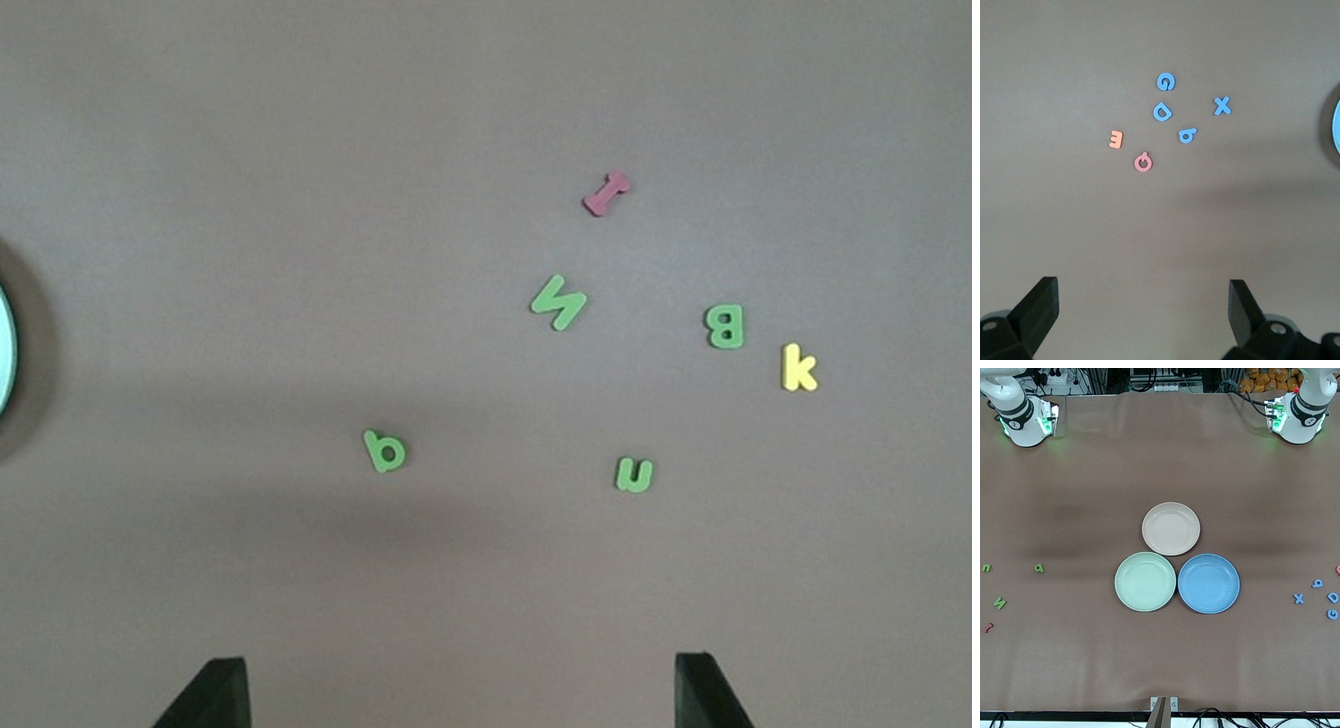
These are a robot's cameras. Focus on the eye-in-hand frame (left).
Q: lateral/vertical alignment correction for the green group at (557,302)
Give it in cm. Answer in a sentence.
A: Move 4.7 cm to the right and 8.9 cm up.
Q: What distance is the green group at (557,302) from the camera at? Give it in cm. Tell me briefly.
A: Approximately 51.8 cm.
